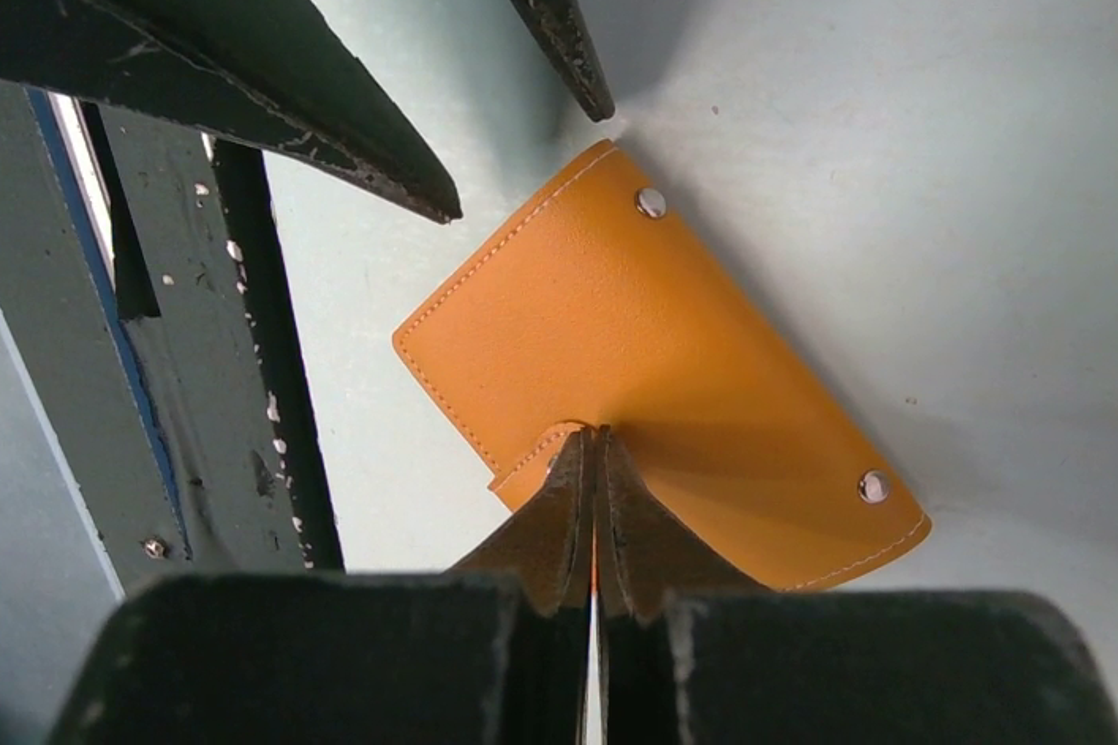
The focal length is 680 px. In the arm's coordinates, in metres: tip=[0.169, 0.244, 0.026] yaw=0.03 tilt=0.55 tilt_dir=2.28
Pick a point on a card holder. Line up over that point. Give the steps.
Card holder: pixel (589, 326)
Spot straight below the gripper: (622, 402)
Error right in the image ≈ -0.003 m
Error up in the image ≈ 0.026 m
Image right, in the arm's axes = (cos(yaw), sin(yaw)) = (cos(0.03), sin(0.03)) = (1.000, 0.030)
Image up, in the arm's axes = (-sin(yaw), cos(yaw)) = (-0.030, 1.000)
Move = error right × image right + error up × image up = -0.003 × (1.000, 0.030) + 0.026 × (-0.030, 1.000) = (-0.004, 0.026) m
New position = tip + move = (0.169, 0.244) + (-0.004, 0.026) = (0.165, 0.270) m
Distance to move = √((-0.004)² + 0.026²) = 0.026 m
Lined up before the move (within 0.02 m)? 0.026 ≥ 0.02, so no
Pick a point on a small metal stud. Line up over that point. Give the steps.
Small metal stud: pixel (649, 200)
Spot straight below the gripper: (622, 402)
Error right in the image ≈ 0.007 m
Error up in the image ≈ 0.052 m
Image right, in the arm's axes = (cos(yaw), sin(yaw)) = (cos(0.03), sin(0.03)) = (1.000, 0.030)
Image up, in the arm's axes = (-sin(yaw), cos(yaw)) = (-0.030, 1.000)
Move = error right × image right + error up × image up = 0.007 × (1.000, 0.030) + 0.052 × (-0.030, 1.000) = (0.005, 0.052) m
New position = tip + move = (0.169, 0.244) + (0.005, 0.052) = (0.174, 0.296) m
Distance to move = √(0.005² + 0.052²) = 0.052 m
Lined up before the move (within 0.02 m)? 0.052 ≥ 0.02, so no
